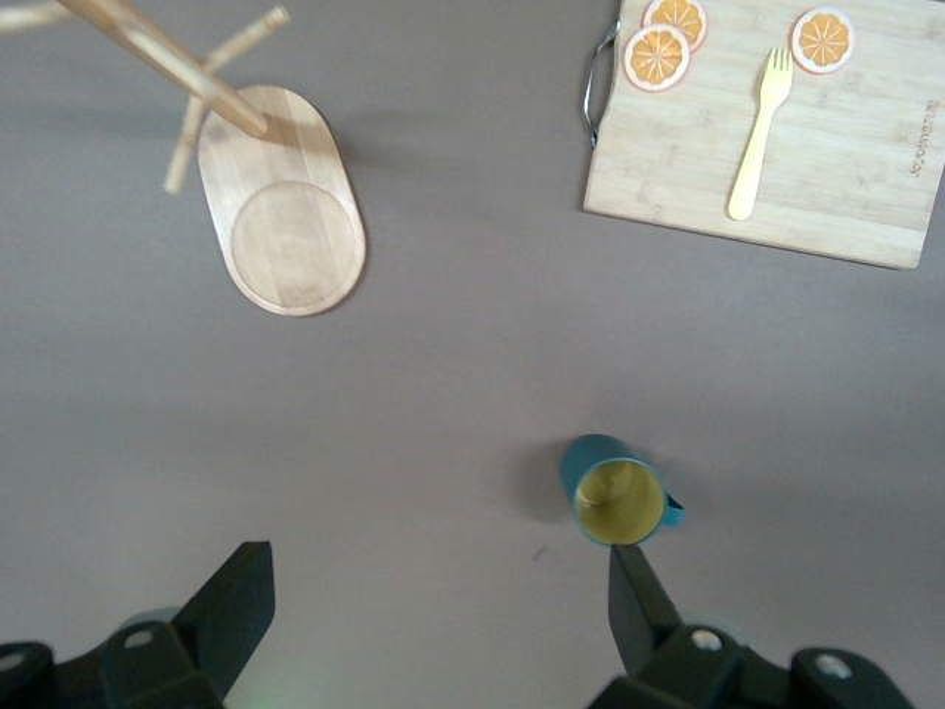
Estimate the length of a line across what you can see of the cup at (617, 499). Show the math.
Real size ≈ 11.4 cm
Opposite edges: (575, 440), (646, 538)
Size in the image = √((646 − 575)² + (538 − 440)²) = 121 px
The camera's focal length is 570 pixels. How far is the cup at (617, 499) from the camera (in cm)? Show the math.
Distance = focal length × real size ÷ size in the image = 570 × 11.4 ÷ 121 = 53.7 cm
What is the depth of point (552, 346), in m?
0.574
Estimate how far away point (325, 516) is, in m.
0.593
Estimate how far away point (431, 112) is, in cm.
54.8
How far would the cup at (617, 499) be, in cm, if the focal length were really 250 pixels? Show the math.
Distance = focal length × real size ÷ size in the image = 250 × 11.4 ÷ 121 = 23.6 cm
